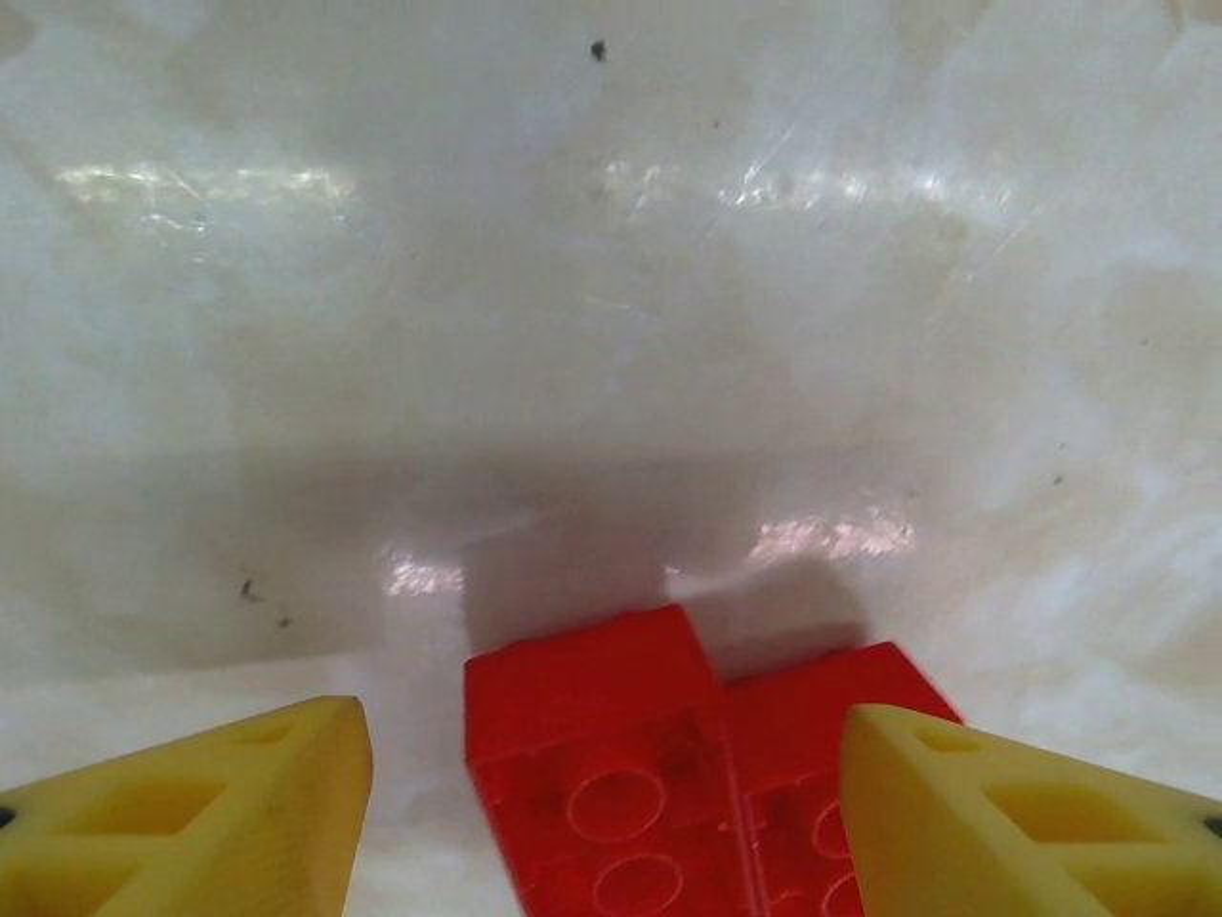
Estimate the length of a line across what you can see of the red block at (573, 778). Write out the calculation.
True size: about 3.1 cm
Endpoints: (479, 791), (728, 758)
Apparent size = sqrt((728 - 479)^2 + (791 - 758)^2) = 251 px
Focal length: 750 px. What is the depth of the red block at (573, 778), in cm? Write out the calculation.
Distance = focal length * true size / apparent size = 750 * 3.1 / 251 = 9.3 cm
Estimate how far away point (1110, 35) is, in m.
0.091
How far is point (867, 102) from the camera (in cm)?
8.9
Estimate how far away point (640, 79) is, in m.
0.084
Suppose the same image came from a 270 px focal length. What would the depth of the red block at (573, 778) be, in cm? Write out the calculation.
Distance = focal length * true size / apparent size = 270 * 3.1 / 251 = 3.3 cm
